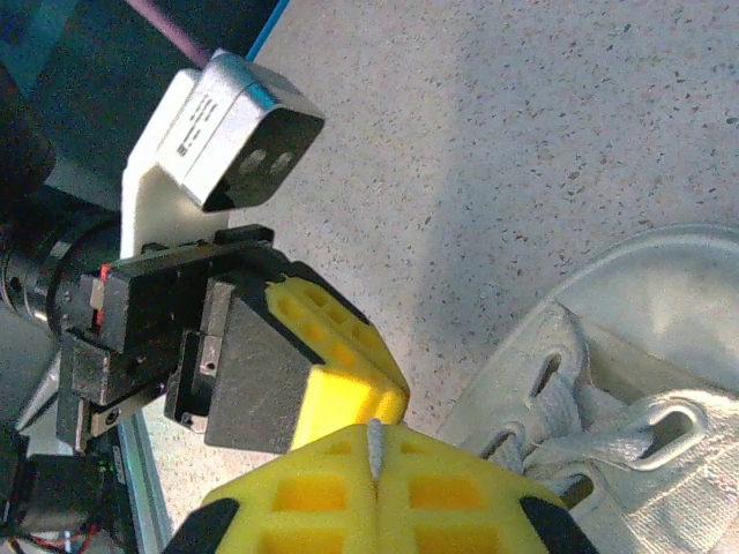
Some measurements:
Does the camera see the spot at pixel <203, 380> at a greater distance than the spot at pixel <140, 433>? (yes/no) No.
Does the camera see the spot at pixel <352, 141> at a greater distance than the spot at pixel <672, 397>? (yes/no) Yes.
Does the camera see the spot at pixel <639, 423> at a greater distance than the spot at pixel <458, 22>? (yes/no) No.
